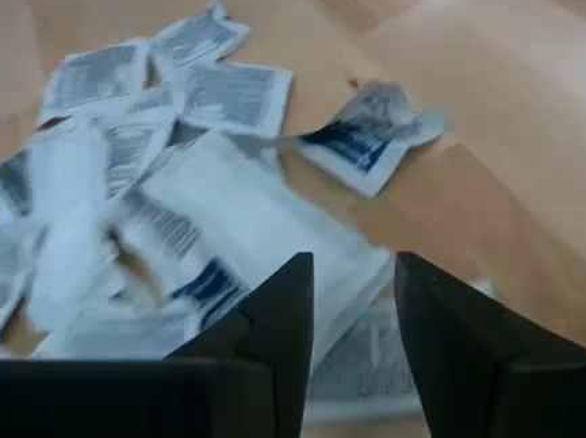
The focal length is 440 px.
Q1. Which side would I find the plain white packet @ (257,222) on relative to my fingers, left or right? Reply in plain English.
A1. Confirmed: left.

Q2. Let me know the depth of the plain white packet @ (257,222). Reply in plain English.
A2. It's about 6 in away.

